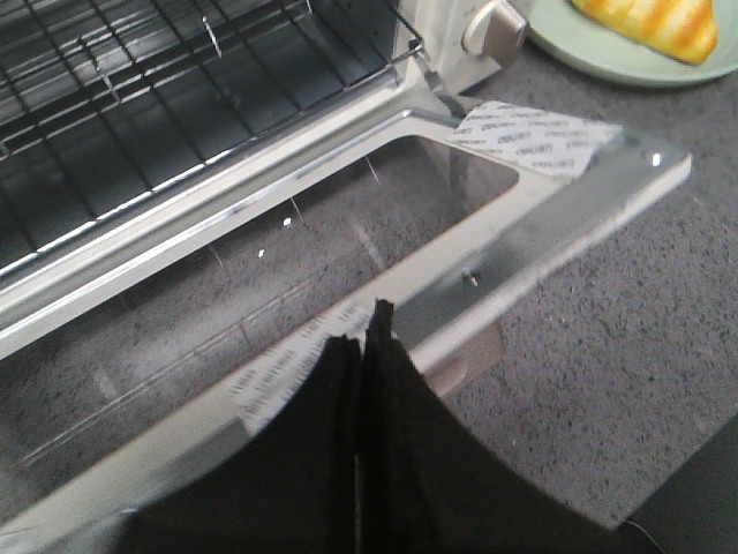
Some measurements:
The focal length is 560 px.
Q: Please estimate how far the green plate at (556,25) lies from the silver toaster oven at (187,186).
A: 26.6 cm
